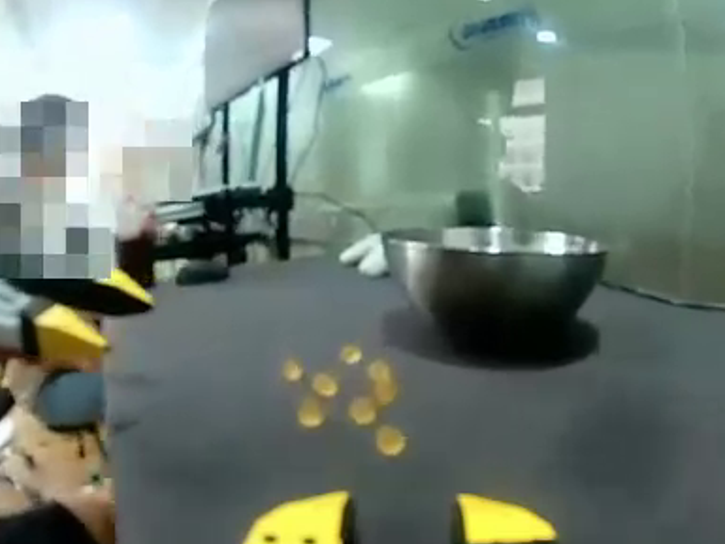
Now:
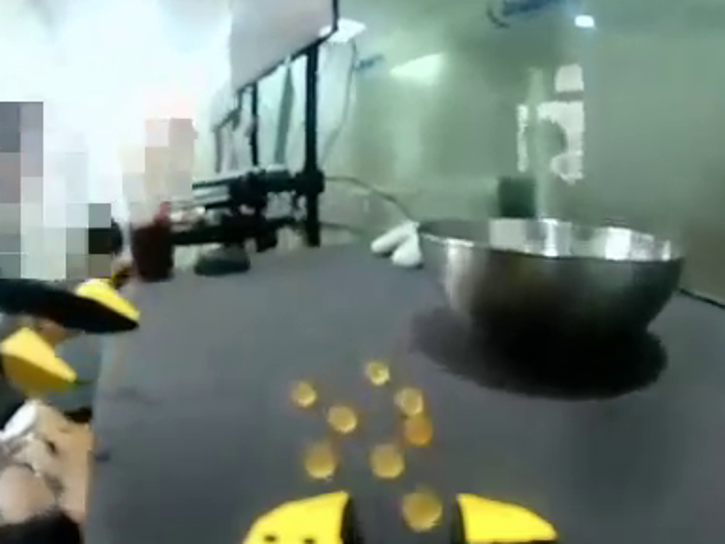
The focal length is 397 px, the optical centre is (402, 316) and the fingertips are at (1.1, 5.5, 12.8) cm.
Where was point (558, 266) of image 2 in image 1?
[500, 262]
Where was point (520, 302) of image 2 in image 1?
[471, 295]
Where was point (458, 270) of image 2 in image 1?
[416, 268]
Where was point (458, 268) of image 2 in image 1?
[416, 266]
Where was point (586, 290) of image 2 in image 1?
[524, 282]
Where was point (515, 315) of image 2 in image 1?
[467, 307]
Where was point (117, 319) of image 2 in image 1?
[135, 303]
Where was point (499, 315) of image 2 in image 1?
[454, 309]
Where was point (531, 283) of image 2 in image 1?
[479, 278]
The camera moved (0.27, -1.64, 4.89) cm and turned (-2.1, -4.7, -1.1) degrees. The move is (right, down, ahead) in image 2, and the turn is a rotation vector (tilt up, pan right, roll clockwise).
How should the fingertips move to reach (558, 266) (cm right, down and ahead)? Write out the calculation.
Same point in image 1: (500, 262)
Lens distortion: too large to triangulate
Depth ≈ 19.0 cm
Right of the camera ≈ 8.0 cm
Down from the camera ≈ -2.6 cm
From the fingertips = (right, down, depth) - fingertips = (8.0, -2.6, 19.0) - (1.1, 5.5, 12.8) = (6.9, -8.1, 6.2) cm
Between the fingers? no
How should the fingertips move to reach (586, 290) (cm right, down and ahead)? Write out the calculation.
Same point in image 1: (524, 282)
Lens distortion: too large to triangulate
Depth ≈ 19.2 cm
Right of the camera ≈ 9.7 cm
Down from the camera ≈ -1.4 cm
From the fingertips = (right, down, depth) - fingertips = (9.7, -1.4, 19.2) - (1.1, 5.5, 12.8) = (8.6, -6.9, 6.4) cm
Between the fingers? no
